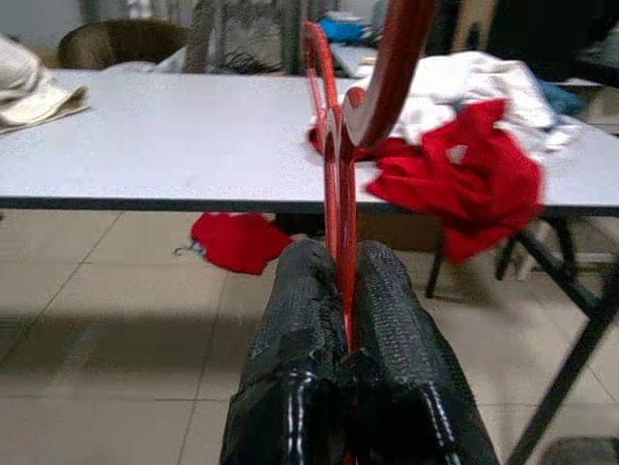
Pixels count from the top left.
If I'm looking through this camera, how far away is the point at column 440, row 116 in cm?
Maybe 47.4 centimeters.

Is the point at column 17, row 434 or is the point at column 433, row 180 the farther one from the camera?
The point at column 17, row 434 is deeper.

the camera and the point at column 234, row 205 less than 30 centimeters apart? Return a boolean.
false

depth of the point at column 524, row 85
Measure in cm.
Close to 53.8 centimeters.

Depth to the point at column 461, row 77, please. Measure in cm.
Approximately 49.8 centimeters.

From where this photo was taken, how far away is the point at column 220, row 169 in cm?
Estimated at 49.4 centimeters.

